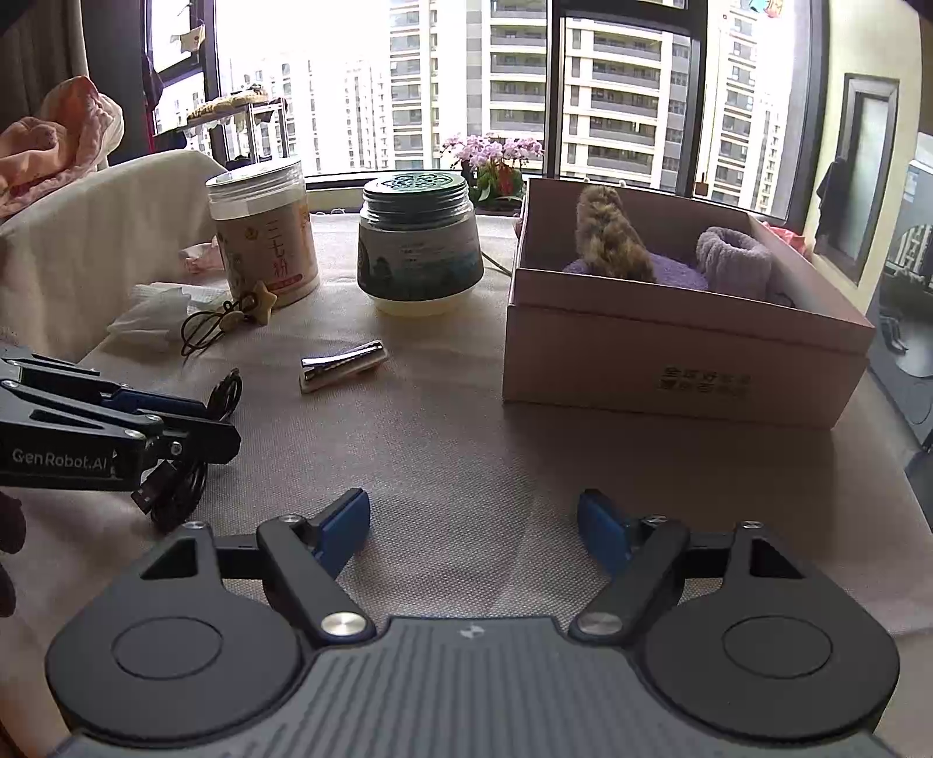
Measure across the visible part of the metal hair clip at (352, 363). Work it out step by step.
Physical size ≈ 5.0 cm
Edge pixels: (299, 377), (388, 355)
Size in the image = √((388 − 299)² + (377 − 355)²) = 92 px
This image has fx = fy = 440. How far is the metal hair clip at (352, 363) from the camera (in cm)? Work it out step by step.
Distance = focal length × physical size ÷ size in the image = 440 × 5.0 ÷ 92 = 23.9 cm
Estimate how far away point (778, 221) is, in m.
1.739
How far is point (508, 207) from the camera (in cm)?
172.4
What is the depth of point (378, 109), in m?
1.888
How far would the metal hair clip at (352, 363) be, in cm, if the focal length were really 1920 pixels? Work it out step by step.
Distance = focal length × physical size ÷ size in the image = 1920 × 5.0 ÷ 92 = 104.3 cm
